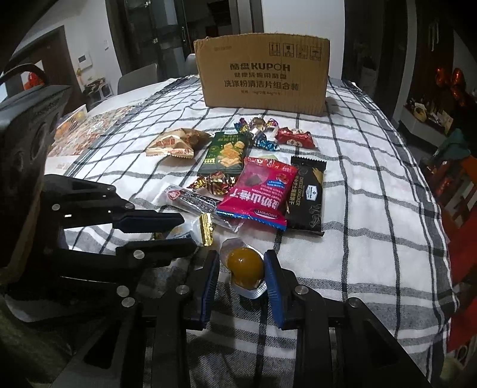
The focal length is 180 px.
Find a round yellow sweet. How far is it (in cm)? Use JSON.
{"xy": [244, 261], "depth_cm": 11.1}
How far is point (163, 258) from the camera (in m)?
0.11
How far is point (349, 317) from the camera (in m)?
0.06
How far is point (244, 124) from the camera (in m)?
0.25
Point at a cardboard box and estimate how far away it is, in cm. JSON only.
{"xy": [277, 72], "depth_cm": 24.0}
